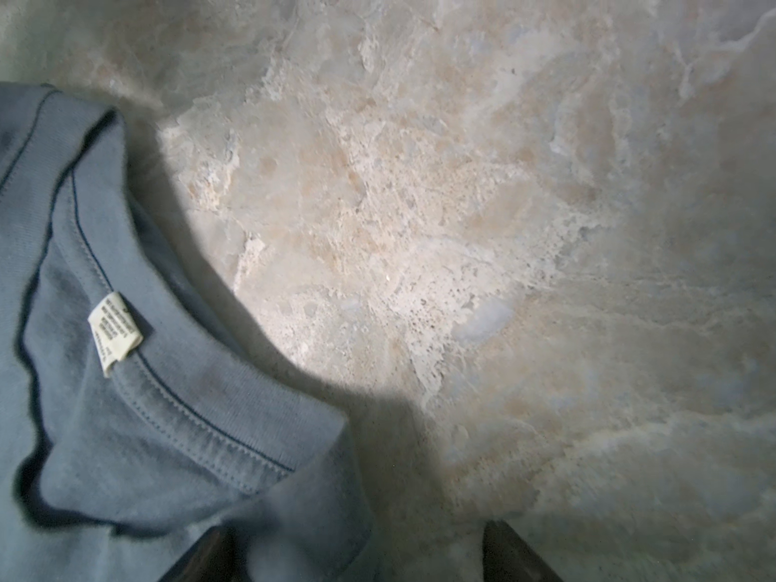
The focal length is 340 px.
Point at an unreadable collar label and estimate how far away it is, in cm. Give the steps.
Location: (115, 332)
Edges: (95, 342), (134, 320)
Apparent size = sqrt((134 - 95)^2 + (342 - 320)^2) = 45 px
Real size: about 1.5 cm
Distance = focal length * real size / apparent size = 340 * 1.5 / 45 = 11.3 cm
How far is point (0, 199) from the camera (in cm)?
13.0
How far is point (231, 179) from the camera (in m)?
0.130
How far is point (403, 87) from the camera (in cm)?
11.9
